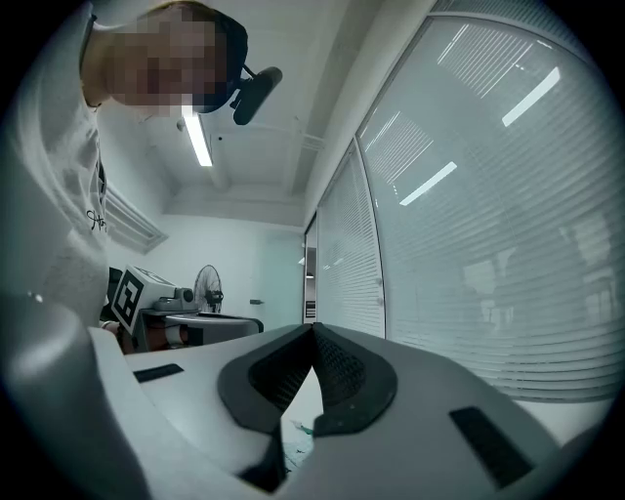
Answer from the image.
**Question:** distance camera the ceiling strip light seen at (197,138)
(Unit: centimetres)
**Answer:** 120.6 cm

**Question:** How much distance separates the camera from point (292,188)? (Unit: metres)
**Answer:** 2.923 m

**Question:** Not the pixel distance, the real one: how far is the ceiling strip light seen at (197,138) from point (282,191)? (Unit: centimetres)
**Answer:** 194.4 cm

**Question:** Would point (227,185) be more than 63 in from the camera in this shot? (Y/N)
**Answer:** Y

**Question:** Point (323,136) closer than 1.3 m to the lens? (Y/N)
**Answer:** N

